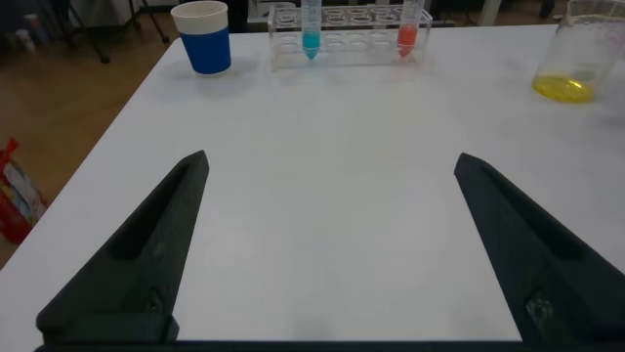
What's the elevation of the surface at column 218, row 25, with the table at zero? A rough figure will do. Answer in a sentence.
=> It's 7 cm up.
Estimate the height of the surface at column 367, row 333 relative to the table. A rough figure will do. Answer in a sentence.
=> It's 0 cm up.
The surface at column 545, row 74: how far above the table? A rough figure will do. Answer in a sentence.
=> Its height is 3 cm.
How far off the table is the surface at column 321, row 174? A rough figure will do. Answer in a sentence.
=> It's 0 cm up.
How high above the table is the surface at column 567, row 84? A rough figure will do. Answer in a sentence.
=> It's 3 cm up.
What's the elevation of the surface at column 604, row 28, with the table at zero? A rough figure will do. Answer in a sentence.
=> It's 9 cm up.
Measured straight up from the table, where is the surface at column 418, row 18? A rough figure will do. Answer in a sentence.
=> It's 7 cm up.
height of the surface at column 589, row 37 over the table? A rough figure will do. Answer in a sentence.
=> Its height is 8 cm.
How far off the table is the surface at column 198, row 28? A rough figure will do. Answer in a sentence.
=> Its height is 8 cm.
